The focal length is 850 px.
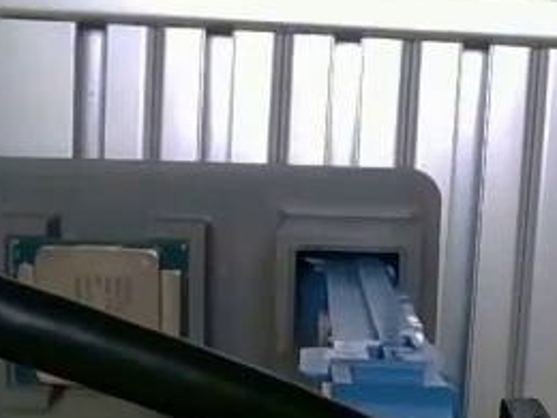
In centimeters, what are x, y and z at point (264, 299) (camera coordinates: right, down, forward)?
(-0.4, 2.8, 26.0)

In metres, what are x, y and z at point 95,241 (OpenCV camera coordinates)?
(-0.054, 0.010, 0.256)

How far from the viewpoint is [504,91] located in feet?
0.855

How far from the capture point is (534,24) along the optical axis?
0.258 meters

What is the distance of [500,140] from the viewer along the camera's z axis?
26.2 cm

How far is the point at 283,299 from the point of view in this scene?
0.240m

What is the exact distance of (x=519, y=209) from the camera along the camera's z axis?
0.264m

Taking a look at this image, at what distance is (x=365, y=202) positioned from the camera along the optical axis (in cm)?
25.6

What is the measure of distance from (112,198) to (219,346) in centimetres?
5.6

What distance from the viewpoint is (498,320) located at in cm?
26.7

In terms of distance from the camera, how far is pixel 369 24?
0.856ft

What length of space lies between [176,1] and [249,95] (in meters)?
0.037

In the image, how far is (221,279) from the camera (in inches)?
10.20

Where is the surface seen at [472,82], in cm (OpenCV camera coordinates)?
(6.1, -4.0, 26.2)
